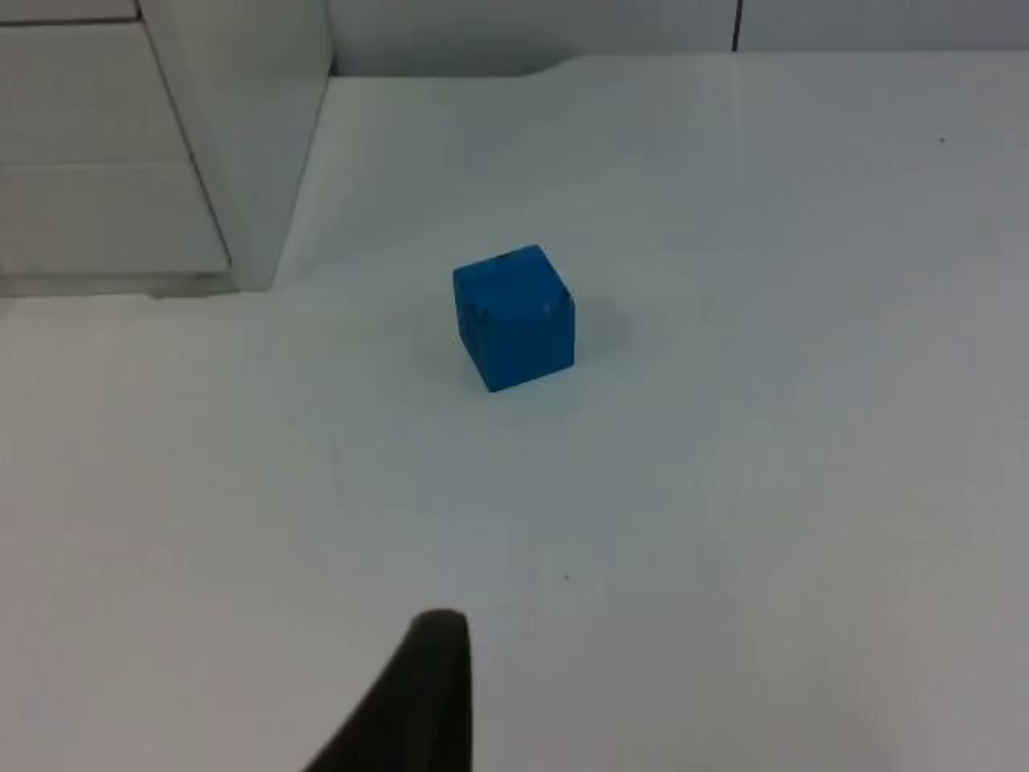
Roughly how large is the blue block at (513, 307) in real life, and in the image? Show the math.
Actual span ≈ 6.8 cm
Opposite edges: (496, 257), (537, 379)
Span in pixels = √((537 − 496)² + (379 − 257)²) = 129 px
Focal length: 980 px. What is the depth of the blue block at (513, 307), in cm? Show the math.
Depth = focal length × actual span / span in pixels = 980 × 6.8 / 129 = 51.7 cm
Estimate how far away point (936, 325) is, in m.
0.542
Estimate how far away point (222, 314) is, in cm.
56.9
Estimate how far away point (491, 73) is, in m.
0.750
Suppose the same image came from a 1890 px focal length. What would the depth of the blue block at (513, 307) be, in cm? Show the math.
Depth = focal length × actual span / span in pixels = 1890 × 6.8 / 129 = 99.6 cm
